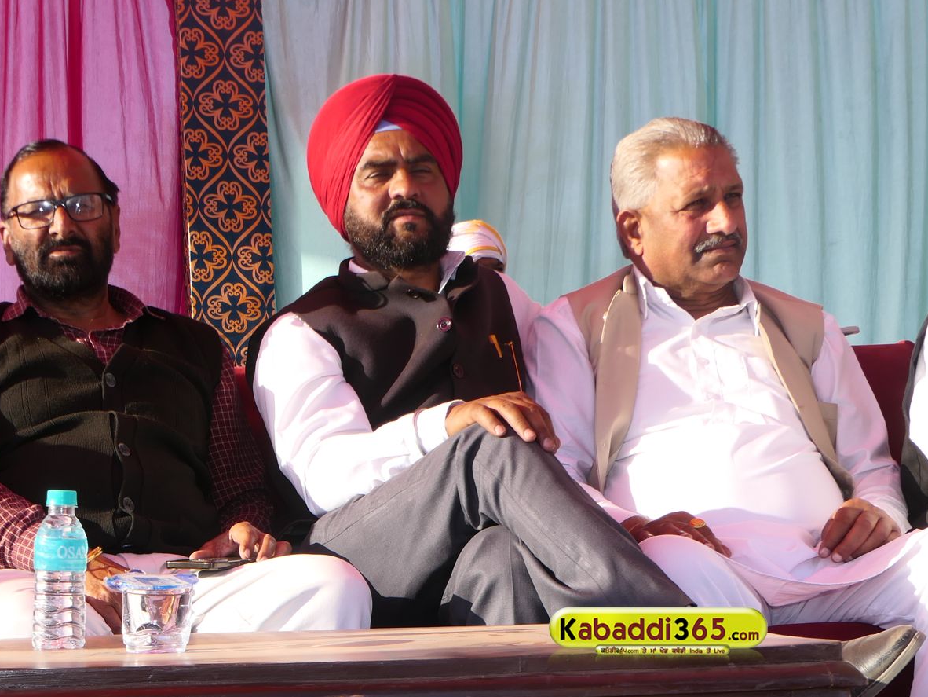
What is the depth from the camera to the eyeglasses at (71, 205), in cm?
300.8
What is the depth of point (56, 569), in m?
2.06
